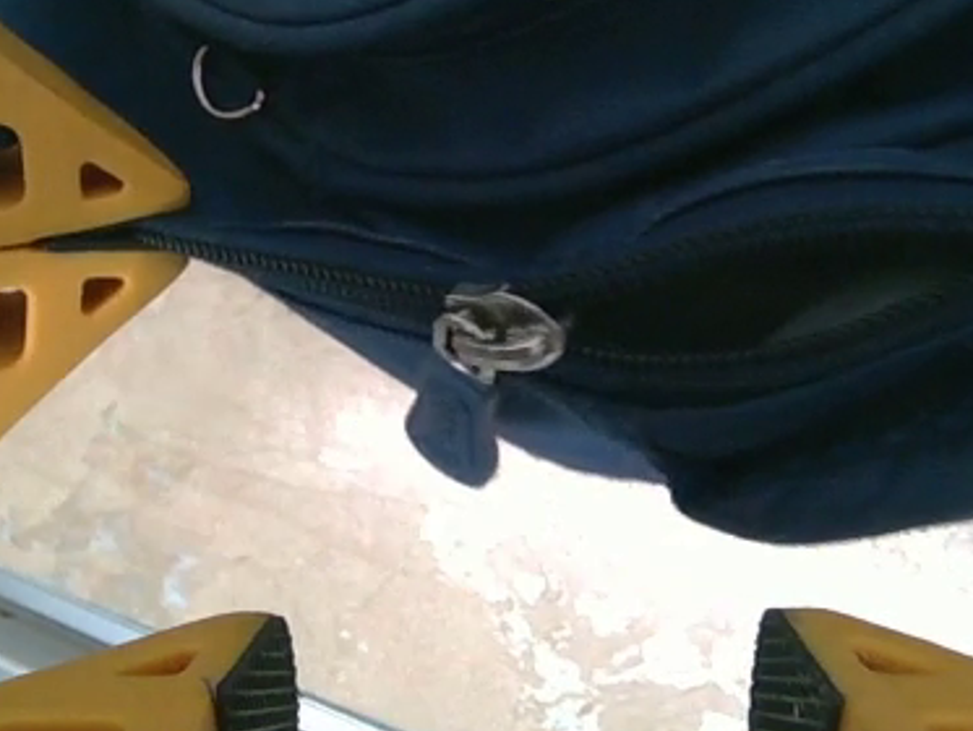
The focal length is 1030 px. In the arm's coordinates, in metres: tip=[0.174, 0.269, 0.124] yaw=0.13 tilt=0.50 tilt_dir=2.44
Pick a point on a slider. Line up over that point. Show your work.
Slider: pixel (494, 335)
Where the gripper would land: (732, 408)
Gap right in the picture ≈ -0.013 m
Gap up in the picture ≈ 0.026 m
Picture right, in the arm's axes = (cos(yaw), sin(yaw)) = (cos(0.13), sin(0.13)) = (0.992, 0.130)
Picture up, in the arm's axes = (-sin(yaw), cos(yaw)) = (-0.130, 0.992)
Move = gap right · picture right + gap up · picture up = -0.013 · (0.992, 0.130) + 0.026 · (-0.130, 0.992) = (-0.016, 0.024) m
Target = tip + move = (0.174, 0.269) + (-0.016, 0.024) = (0.158, 0.293) m
Length of the move = √((-0.016)² + 0.024²) = 0.029 m
Already lined up (within 0.02 m)? 0.029 ≥ 0.02, so no
